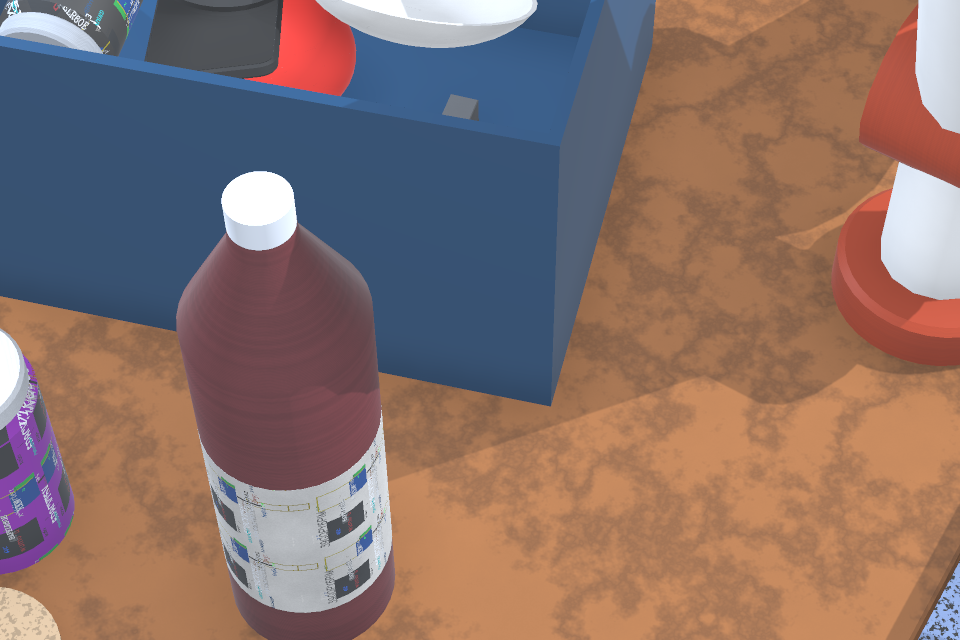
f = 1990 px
**Question:** Pixel 862,384 and the bottle at 290,419: which of them is farther from the lens?
**Answer:** pixel 862,384

**Question:** Now find how far the bottle at 290,419 is from pixel 10,216. In mm, please. Roughly is fine.
**Answer:** 324

**Question:** How far does the camera sit from pixel 515,233 (mm)? Roughly is fine.
**Answer:** 1025

**Question:** Of pixel 10,216 and pixel 731,27, which lies nearer to the camera?
**Answer:** pixel 10,216

**Question:** How far does pixel 267,17 sit from pixel 862,384 (mm)? Roughly is fine.
**Answer:** 411

**Question:** From the camera, how far is pixel 173,386 (mm)? Roughly is fine.
**Answer:** 1150

**Question:** What's the length of the vector from pixel 731,27 to pixel 173,386 (mm)? Roughly is fine.
**Answer:** 452

